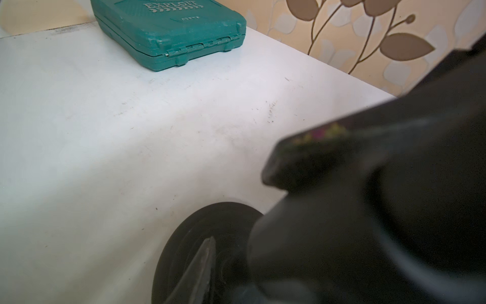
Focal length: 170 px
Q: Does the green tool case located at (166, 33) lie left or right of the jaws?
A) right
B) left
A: B) left
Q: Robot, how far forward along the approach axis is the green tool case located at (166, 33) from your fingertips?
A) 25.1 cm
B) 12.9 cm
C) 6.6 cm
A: A) 25.1 cm
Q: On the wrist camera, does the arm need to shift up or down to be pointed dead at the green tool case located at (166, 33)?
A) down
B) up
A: B) up
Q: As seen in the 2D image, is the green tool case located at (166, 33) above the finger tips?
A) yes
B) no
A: A) yes
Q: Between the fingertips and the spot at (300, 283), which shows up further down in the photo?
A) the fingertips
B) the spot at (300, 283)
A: B) the spot at (300, 283)
